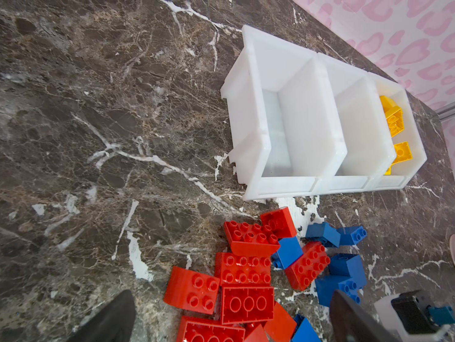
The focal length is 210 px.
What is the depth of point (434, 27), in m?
0.49
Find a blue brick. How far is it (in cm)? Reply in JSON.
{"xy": [320, 232], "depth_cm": 28.6}
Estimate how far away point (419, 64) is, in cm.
57.5
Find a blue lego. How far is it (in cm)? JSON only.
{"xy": [290, 252], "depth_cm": 26.5}
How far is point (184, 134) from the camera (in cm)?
25.5
